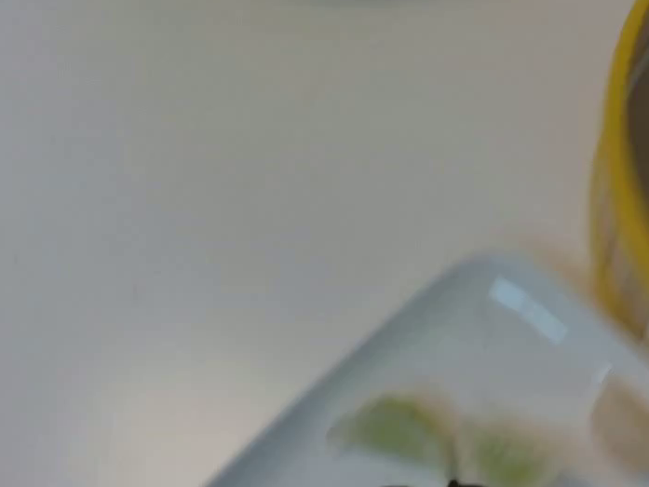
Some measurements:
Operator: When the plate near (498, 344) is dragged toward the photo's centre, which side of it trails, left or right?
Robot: Right
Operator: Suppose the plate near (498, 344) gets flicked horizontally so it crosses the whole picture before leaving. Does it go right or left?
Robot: Left
